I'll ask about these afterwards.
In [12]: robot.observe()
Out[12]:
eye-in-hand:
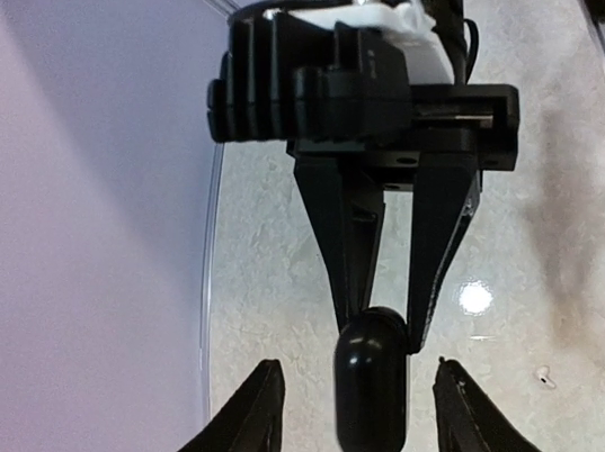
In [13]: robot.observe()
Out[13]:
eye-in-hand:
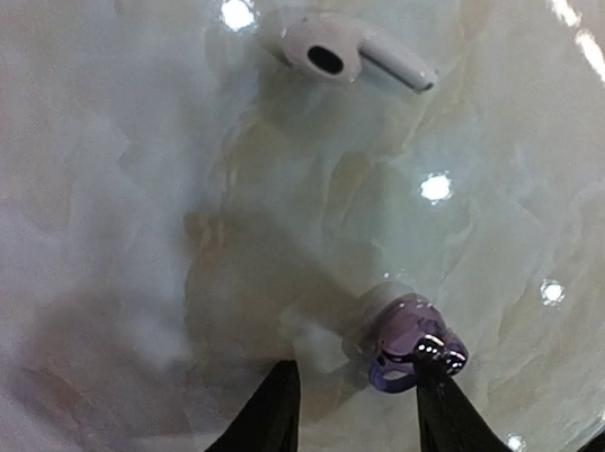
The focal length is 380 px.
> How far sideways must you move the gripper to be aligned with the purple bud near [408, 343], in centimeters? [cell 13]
1.2 centimetres right
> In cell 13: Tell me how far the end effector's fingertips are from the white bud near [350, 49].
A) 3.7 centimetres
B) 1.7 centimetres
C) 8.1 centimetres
C)
